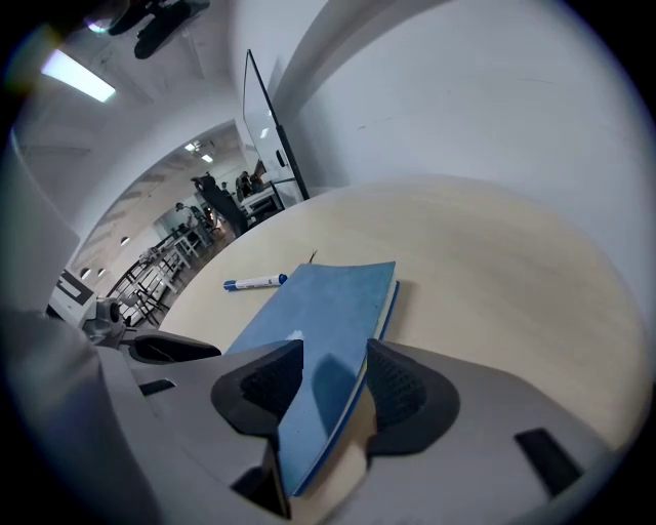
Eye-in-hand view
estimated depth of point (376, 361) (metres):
0.088
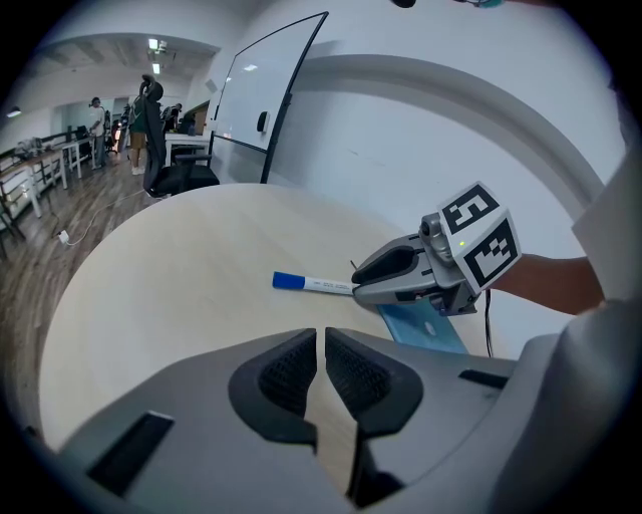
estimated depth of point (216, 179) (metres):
1.011
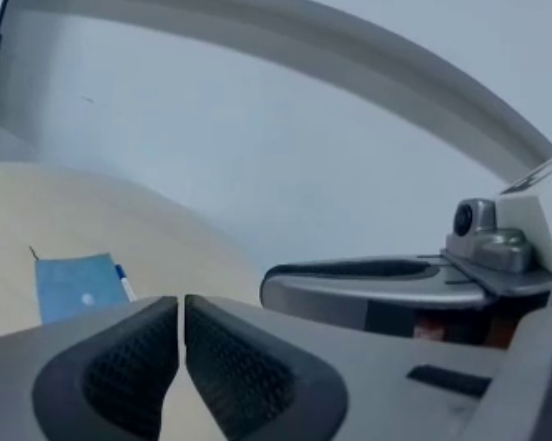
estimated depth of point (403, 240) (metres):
1.010
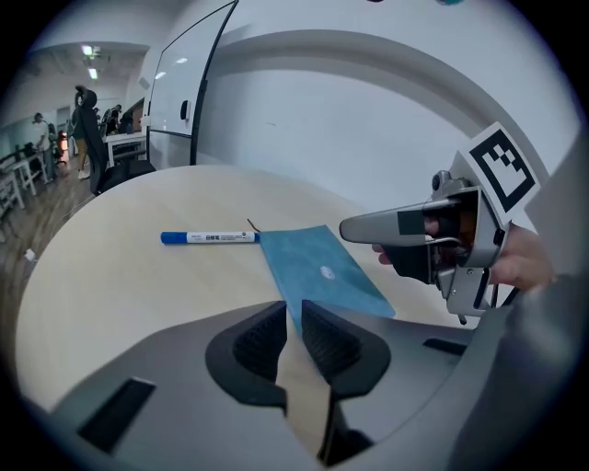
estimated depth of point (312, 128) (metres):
0.654
